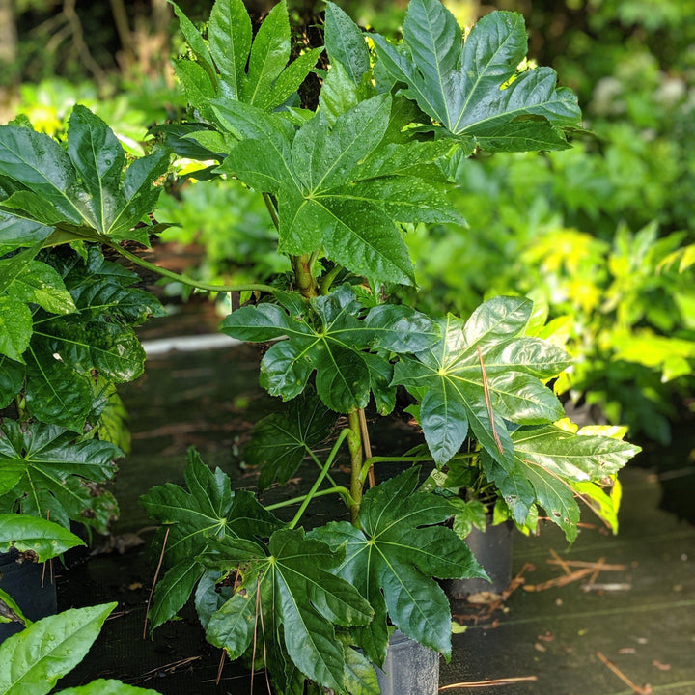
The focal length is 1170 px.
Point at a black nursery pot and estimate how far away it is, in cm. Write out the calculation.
Position in the image: (489, 560)
Edges: (464, 597), (511, 521)
Span in the image = sqrt((511 - 464)**2 + (597 - 521)**2) = 89 px
True span ~ 17.8 cm
Distance = focal length * true span / span in the image = 1170 * 17.8 / 89 = 234.0 cm
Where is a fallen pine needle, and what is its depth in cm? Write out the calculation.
Position in the image: (489, 682)
Edges: (439, 688), (537, 678)
Span in the image = sqrt((537 - 439)**2 + (688 - 678)**2) = 99 px
True span ~ 16.6 cm
Distance = focal length * true span / span in the image = 1170 * 16.6 / 99 = 196.2 cm
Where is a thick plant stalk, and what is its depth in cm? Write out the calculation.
Position in the image: (355, 463)
Edges: (355, 410), (355, 522)
Span in the image = 522 - 410 = 112 px
True span ~ 15.6 cm
Distance = focal length * true span / span in the image = 1170 * 15.6 / 112 = 163.0 cm
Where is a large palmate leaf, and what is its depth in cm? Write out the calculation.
Position in the image: (335, 185)
Edges: (213, 104), (458, 220)
Span in the image = sqrt((458 - 213)**2 + (220 - 104)**2) = 271 px
True span ~ 33.0 cm
Distance = focal length * true span / span in the image = 1170 * 33.0 / 271 = 142.5 cm
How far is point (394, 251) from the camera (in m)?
1.405
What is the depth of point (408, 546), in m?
1.528
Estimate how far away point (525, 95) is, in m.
1.548
